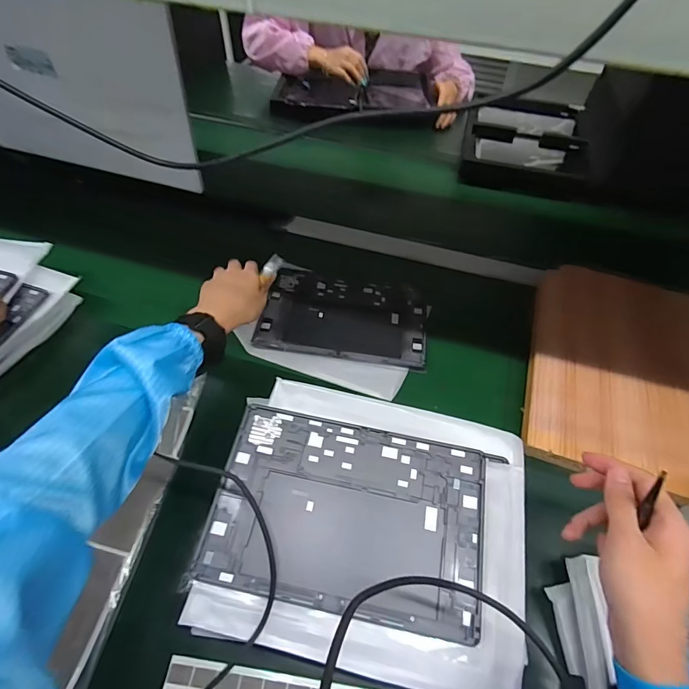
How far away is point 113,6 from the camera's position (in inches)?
19.64

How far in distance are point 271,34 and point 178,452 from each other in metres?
1.101

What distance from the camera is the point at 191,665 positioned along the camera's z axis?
0.384 m

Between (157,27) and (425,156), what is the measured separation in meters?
0.787

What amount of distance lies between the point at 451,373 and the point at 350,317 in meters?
0.178

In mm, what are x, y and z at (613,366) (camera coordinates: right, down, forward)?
(377, 31, 566)

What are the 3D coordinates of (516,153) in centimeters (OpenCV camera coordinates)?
(39.1, -43.1, 91.5)

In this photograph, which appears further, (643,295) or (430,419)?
(643,295)

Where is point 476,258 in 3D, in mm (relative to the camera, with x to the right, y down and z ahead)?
(250, -162, 766)

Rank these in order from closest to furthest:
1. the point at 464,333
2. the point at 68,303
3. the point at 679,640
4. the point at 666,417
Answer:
the point at 679,640 → the point at 666,417 → the point at 68,303 → the point at 464,333

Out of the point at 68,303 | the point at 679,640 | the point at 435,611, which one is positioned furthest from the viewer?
the point at 68,303

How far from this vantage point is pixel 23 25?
1.851 ft

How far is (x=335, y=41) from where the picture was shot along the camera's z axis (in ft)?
3.791

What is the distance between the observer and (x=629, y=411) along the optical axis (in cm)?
52.2

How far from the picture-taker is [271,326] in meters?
0.623

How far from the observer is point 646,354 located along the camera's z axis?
57.7cm

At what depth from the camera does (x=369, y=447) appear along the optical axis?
430 millimetres

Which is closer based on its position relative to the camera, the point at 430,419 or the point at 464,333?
the point at 430,419

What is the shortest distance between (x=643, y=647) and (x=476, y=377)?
0.348 m

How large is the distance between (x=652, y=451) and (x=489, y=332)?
1.023ft

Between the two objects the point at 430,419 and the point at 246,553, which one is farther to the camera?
the point at 430,419

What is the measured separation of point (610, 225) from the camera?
93.0cm
